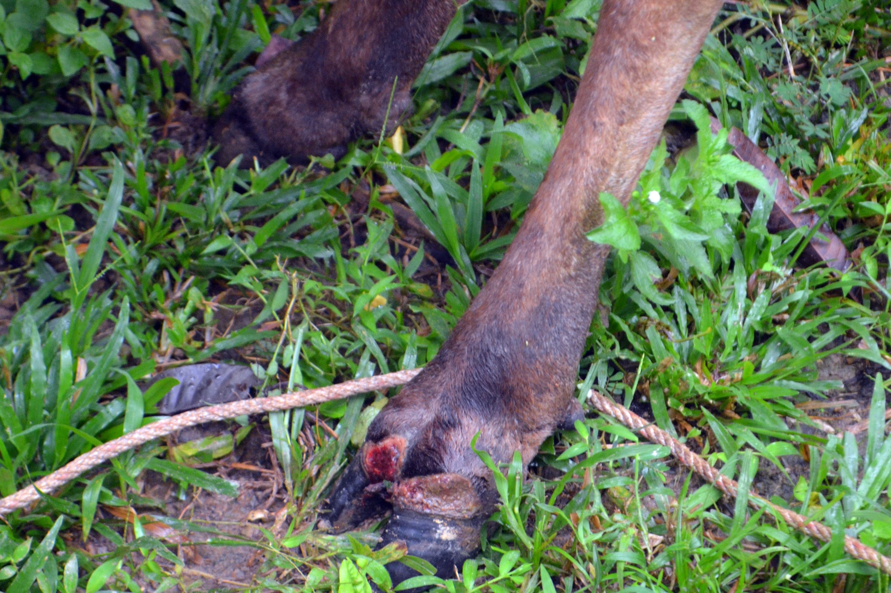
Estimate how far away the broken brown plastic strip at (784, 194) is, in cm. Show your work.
Endpoints: (711, 116), (844, 271)
True size ≈ 12.4 cm
Apparent size = √((844 - 711)² + (271 - 116)²) = 204 px
Focal length ≈ 3030 px
Distance = focal length · true size / apparent size = 3030 · 12.4 / 204 = 184.2 cm
